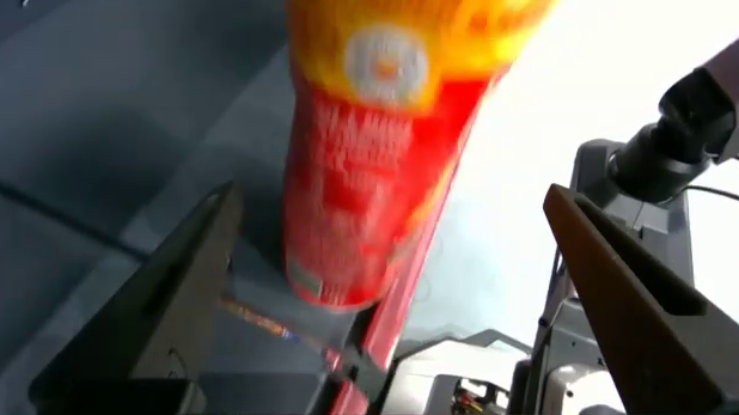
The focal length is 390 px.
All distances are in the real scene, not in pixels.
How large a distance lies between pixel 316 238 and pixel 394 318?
0.099 m

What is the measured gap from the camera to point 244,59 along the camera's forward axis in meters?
0.297

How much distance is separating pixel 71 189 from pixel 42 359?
3.65 inches

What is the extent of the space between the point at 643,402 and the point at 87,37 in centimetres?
36.2

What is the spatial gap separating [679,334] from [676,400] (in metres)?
0.012

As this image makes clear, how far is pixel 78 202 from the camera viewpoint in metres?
0.220

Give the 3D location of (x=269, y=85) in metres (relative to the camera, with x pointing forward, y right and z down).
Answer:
(0.288, -0.073, -0.088)

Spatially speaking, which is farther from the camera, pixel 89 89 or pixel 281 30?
pixel 281 30

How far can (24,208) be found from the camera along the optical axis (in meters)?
0.213

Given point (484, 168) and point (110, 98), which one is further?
point (484, 168)

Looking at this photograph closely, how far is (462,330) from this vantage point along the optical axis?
1186 millimetres

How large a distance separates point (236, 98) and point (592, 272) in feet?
0.815

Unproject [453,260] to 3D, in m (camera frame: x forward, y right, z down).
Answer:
(1.311, 0.279, 0.177)

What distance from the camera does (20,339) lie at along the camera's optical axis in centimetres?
18.3

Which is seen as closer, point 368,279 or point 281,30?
point 368,279

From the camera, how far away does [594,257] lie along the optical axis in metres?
0.100

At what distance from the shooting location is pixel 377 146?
12.3 centimetres

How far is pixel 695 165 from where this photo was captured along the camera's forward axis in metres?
0.436

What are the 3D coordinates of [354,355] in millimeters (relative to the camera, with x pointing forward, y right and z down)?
(208, -8, 79)

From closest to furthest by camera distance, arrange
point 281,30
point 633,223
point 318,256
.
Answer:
point 318,256
point 281,30
point 633,223

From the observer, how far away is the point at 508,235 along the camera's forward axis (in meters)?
1.392

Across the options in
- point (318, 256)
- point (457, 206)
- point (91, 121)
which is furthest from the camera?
point (457, 206)

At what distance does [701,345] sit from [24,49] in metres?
0.369
